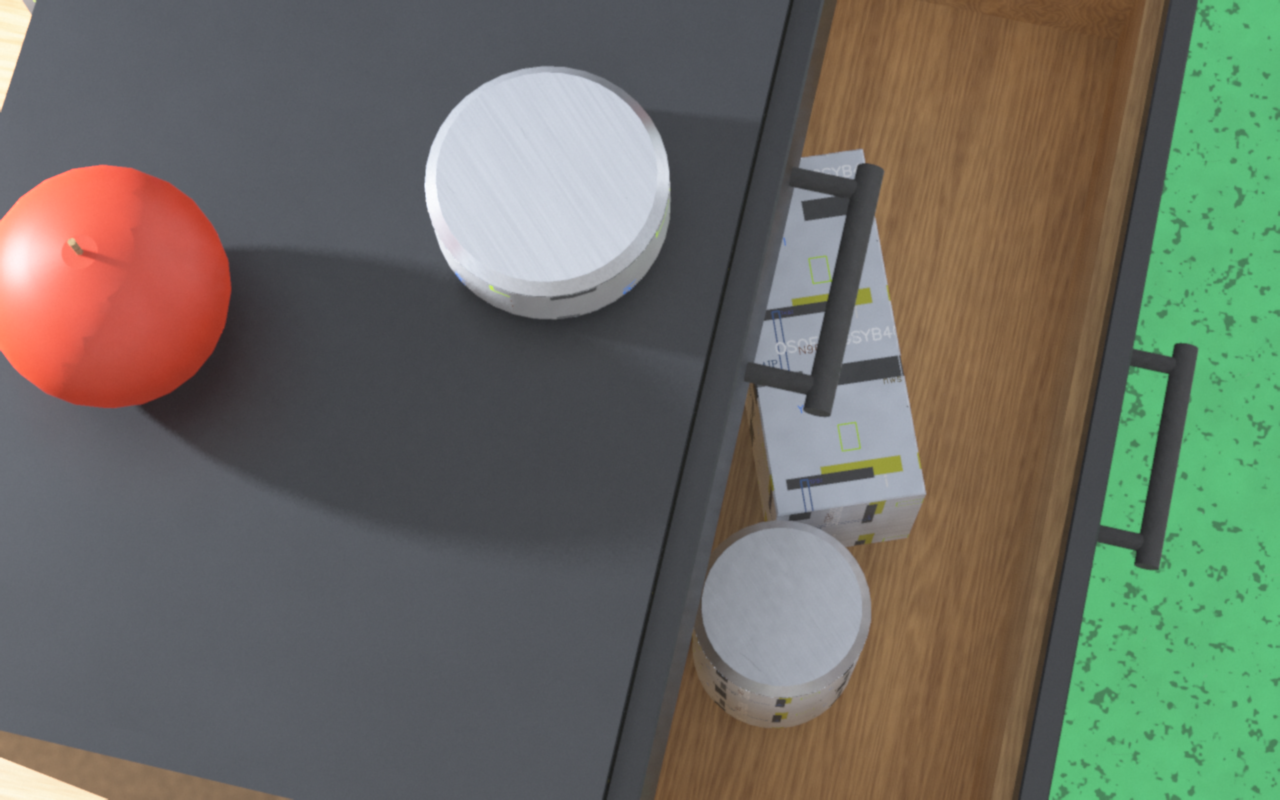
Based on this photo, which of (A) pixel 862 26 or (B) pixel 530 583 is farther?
(A) pixel 862 26

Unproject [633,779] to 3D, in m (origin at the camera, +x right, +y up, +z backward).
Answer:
(-0.002, -0.130, -0.806)

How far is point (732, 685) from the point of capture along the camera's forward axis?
3.189 feet

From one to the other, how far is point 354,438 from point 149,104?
0.15 metres

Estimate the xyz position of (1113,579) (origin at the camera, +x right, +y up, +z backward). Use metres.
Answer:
(0.388, -0.147, -1.930)

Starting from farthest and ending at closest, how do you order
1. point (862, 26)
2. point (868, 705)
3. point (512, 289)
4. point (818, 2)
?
point (862, 26), point (868, 705), point (818, 2), point (512, 289)

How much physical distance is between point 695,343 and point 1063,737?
1149mm

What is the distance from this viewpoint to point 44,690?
807 mm

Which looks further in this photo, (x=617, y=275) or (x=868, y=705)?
(x=868, y=705)

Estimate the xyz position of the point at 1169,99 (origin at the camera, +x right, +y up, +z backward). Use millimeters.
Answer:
(227, 129, -1010)

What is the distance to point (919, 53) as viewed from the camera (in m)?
1.15

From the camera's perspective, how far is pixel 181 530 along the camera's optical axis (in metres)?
0.82

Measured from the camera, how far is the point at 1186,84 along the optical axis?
204.0cm

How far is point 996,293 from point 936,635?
0.17 m

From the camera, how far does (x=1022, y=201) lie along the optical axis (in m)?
1.13

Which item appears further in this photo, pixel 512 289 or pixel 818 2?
pixel 818 2

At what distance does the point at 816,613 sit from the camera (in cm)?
96.6

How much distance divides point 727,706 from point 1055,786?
91.3cm

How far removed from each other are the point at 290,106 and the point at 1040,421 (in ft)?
1.35

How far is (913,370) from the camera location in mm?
1106

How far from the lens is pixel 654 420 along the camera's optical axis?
0.83 metres

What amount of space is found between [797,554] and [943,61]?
29.9cm

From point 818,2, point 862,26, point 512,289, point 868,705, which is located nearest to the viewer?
point 512,289
